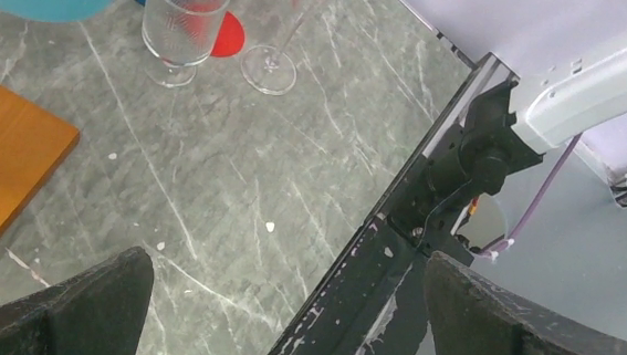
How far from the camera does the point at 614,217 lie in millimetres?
712

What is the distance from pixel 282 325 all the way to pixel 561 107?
309mm

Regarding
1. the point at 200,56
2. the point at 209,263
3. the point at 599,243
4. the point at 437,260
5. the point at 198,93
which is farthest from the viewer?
the point at 599,243

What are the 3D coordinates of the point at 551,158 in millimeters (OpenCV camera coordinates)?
(346, -27, 699)

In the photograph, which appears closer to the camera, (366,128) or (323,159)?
(323,159)

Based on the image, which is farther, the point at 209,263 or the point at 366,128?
the point at 366,128

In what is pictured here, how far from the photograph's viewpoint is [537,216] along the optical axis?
25.07 inches

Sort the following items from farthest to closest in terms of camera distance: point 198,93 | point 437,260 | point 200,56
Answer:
point 198,93 > point 200,56 > point 437,260

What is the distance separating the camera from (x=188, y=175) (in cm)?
45.3

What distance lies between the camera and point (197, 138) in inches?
18.66

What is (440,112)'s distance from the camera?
648 mm

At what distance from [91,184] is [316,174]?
0.224 meters

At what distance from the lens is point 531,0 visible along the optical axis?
2.212ft

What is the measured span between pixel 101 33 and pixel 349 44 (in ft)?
0.984

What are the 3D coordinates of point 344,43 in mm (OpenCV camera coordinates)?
(39, -172, 625)

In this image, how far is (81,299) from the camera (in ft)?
0.329

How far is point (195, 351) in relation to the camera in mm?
387

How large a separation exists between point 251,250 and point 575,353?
390mm

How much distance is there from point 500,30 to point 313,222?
0.450 metres

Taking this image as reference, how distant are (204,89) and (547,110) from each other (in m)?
0.331

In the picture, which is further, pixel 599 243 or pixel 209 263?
pixel 599 243

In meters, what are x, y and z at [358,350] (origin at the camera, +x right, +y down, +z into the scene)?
(0.043, 0.164, 0.445)

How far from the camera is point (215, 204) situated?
17.78 inches
